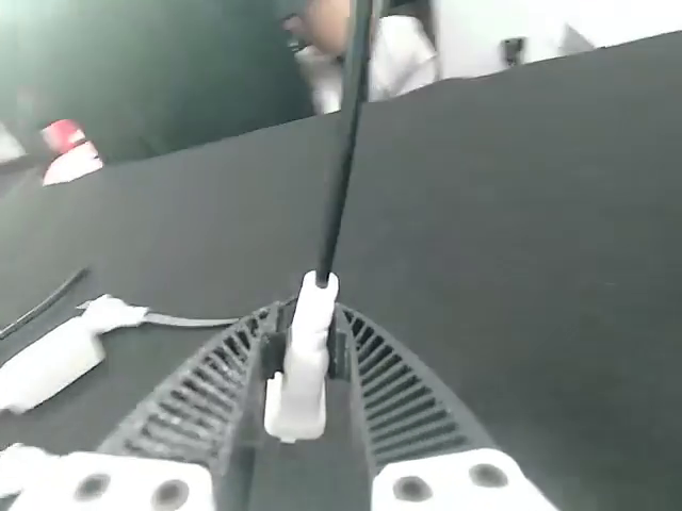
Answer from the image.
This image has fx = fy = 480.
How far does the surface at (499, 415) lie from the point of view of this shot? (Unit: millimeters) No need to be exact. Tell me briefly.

193 millimetres from the camera.

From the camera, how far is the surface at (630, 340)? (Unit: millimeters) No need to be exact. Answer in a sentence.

Its depth is about 200 millimetres.

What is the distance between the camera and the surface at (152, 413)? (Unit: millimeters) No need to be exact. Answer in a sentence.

It's roughly 89 millimetres from the lens.

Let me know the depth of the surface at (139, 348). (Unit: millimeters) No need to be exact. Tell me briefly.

Close to 276 millimetres.

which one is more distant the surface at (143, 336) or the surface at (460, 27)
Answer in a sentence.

The surface at (460, 27) is further away.

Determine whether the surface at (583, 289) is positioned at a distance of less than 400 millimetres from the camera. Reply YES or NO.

YES

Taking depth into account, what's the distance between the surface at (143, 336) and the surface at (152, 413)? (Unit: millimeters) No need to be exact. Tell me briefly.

About 211 millimetres apart.

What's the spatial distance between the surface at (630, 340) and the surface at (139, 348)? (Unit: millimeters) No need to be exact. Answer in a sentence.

It's about 250 millimetres.

